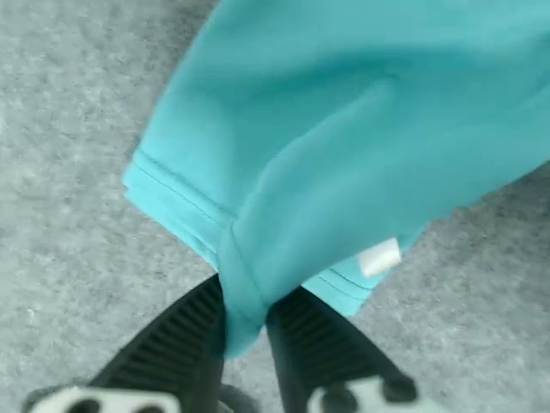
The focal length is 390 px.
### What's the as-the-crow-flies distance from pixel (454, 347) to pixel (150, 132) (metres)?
0.188

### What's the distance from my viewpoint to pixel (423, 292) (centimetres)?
19.7

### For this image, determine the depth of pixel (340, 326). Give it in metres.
0.099

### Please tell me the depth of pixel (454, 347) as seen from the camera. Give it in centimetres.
20.3

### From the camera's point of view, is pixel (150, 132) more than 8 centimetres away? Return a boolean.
true

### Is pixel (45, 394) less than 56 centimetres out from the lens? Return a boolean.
true

